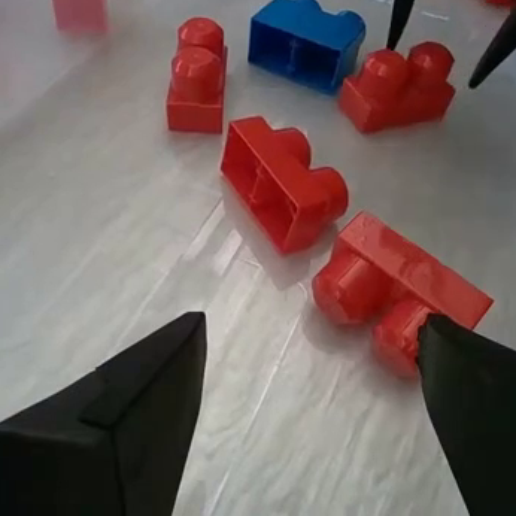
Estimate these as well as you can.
Which way does the red studded plastic brick at [398, 96] have to go in the picture to reach the red block at [293, 194]? Up or down?
down

Which way along the image's horizontal axis does the red studded plastic brick at [398, 96] need to go to meet the blue block at [304, 39]? Reply with left or right.
left

With an aperture of 0.09 m, is the gripper too narrow for the red studded plastic brick at [398, 96]?
no

